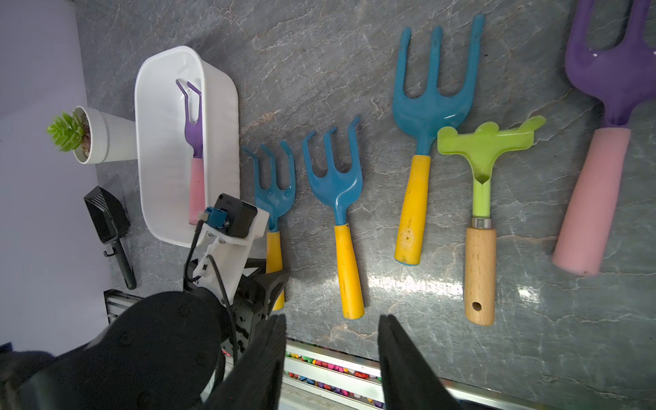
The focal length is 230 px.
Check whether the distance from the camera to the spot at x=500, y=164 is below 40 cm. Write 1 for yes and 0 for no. 1
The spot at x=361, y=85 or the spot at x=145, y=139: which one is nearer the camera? the spot at x=361, y=85
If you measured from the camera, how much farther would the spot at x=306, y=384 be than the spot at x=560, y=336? 12.8 cm
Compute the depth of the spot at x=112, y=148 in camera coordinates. 39.9 cm
